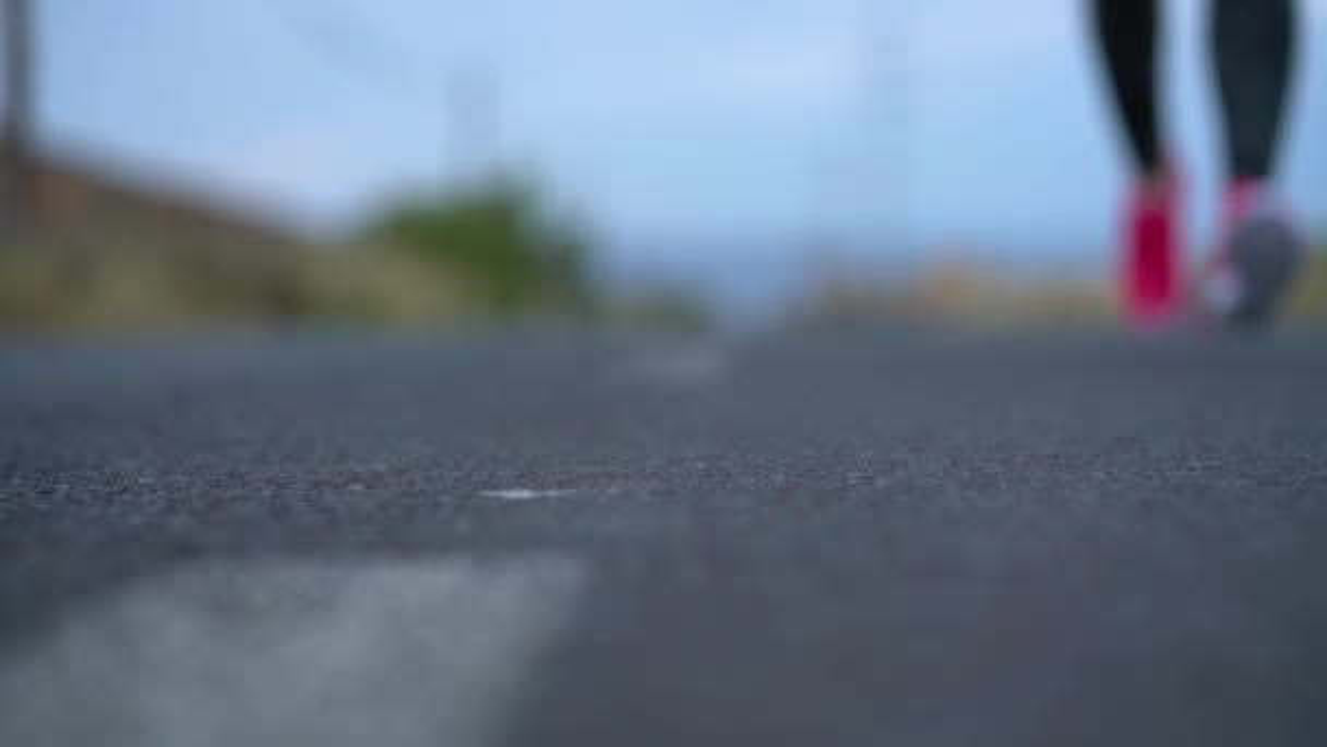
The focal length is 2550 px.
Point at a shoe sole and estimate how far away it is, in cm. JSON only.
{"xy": [1262, 269], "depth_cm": 218.9}
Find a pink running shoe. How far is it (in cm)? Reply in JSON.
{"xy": [1153, 256], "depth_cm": 247.1}
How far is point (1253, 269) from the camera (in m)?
2.191
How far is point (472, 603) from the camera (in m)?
1.188
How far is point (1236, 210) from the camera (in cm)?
219.3
